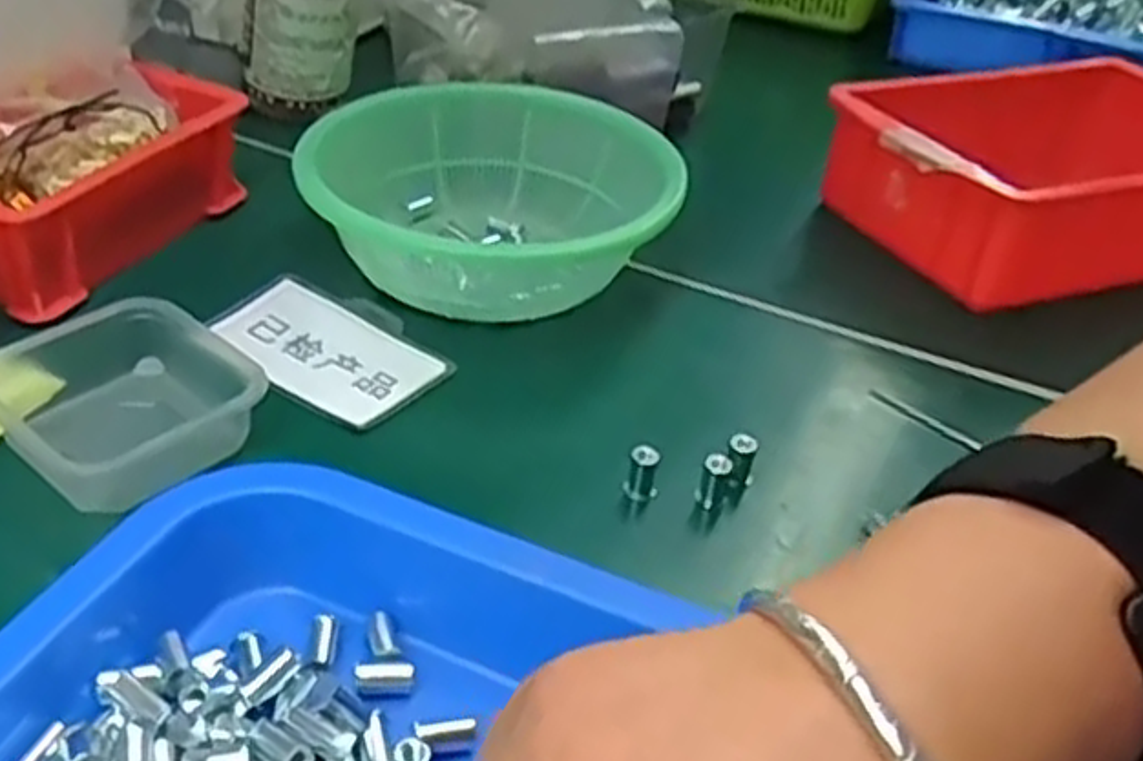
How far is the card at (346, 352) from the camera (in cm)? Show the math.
Opposite edges: (209, 326), (451, 371)
Real size ~ 9.9 cm
Size in pixels = sqrt((451 - 209)**2 + (371 - 326)**2) = 246 px
Focal length ~ 1150 px
Distance = focal length * real size / size in pixels = 1150 * 9.9 / 246 = 46.3 cm
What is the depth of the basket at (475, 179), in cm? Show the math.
Opposite edges: (294, 181), (687, 181)
Real size ~ 17.7 cm
Size in pixels = 687 - 294 = 393 px
Distance = focal length * real size / size in pixels = 1150 * 17.7 / 393 = 51.8 cm
